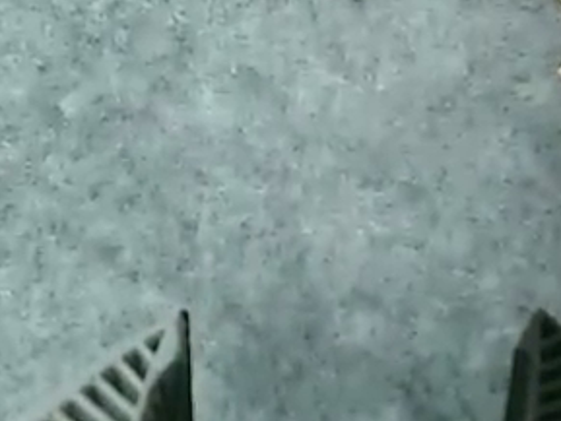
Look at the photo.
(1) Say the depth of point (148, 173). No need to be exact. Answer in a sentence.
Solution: Judging by eye, point (148, 173) is 16 cm from the camera.
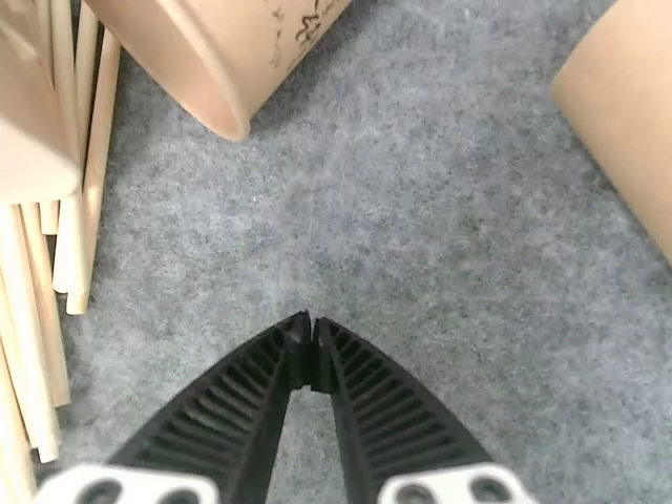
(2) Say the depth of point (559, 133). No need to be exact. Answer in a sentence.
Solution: Judging by eye, point (559, 133) is 15 cm from the camera.
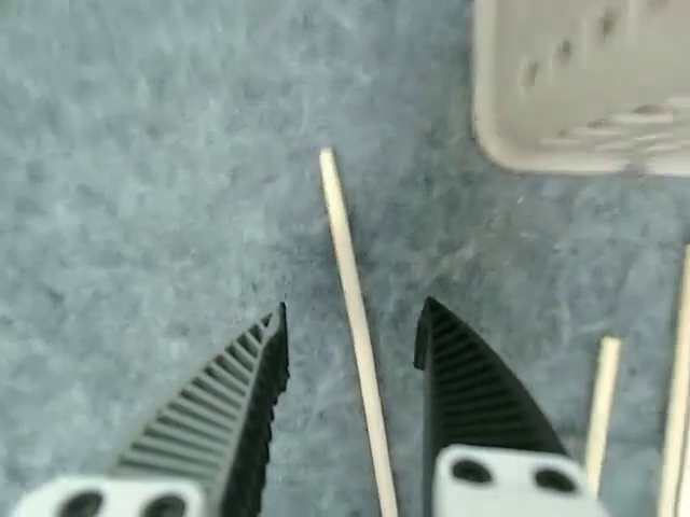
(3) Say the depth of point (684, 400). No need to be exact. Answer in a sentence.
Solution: Judging by eye, point (684, 400) is 18 cm from the camera.
